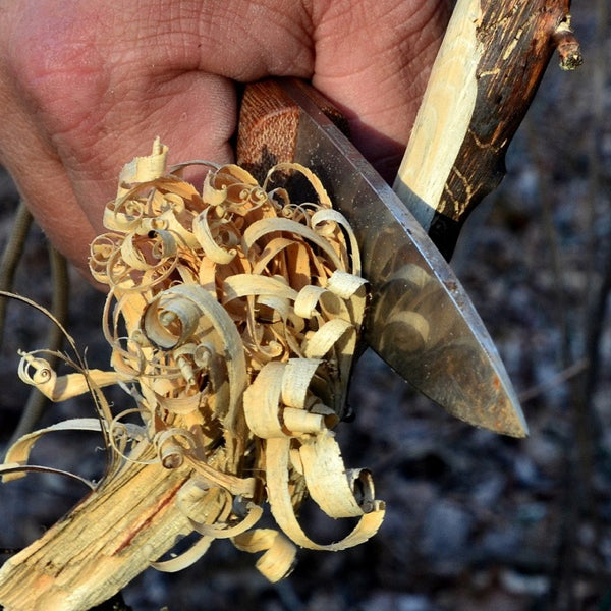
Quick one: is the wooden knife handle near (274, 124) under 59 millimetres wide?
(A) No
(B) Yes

(B) Yes

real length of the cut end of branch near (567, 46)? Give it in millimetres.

11 millimetres

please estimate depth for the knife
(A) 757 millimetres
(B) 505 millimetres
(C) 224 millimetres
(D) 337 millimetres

(D) 337 millimetres

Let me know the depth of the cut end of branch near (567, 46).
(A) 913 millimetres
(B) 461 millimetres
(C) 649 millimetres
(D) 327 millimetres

(D) 327 millimetres

